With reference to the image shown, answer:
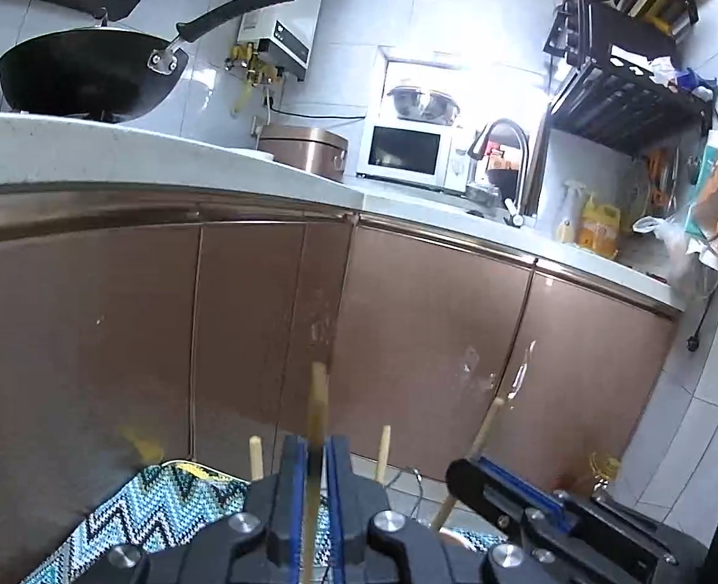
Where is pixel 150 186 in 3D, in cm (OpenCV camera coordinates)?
(-17.1, -9.5, 28.5)

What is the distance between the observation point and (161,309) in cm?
33.9

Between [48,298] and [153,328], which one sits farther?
[153,328]

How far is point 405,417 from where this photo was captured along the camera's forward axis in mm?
996

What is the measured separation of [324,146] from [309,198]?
0.715m

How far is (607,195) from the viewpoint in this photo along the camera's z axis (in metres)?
1.240

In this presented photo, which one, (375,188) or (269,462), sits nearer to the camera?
(269,462)

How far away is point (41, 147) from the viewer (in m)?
0.169

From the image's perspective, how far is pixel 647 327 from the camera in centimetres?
78.6

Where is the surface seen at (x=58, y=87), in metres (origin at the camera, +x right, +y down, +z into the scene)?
(-0.378, -0.294, 0.345)

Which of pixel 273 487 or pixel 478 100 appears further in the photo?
pixel 478 100

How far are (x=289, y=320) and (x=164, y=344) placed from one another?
13.04 inches

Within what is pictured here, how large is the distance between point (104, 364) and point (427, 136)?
1.345 m

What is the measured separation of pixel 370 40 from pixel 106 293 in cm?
155.4

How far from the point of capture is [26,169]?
162 mm

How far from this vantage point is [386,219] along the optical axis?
0.928 metres

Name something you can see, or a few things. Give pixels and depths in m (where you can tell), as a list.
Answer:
- black wok (81, 72): 0.347 m
- microwave (405, 151): 1.391 m
- wooden chopstick (319, 407)
- white countertop (68, 154): 0.192 m
- blue zigzag cloth (131, 520): 0.265 m

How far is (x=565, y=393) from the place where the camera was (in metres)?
0.869
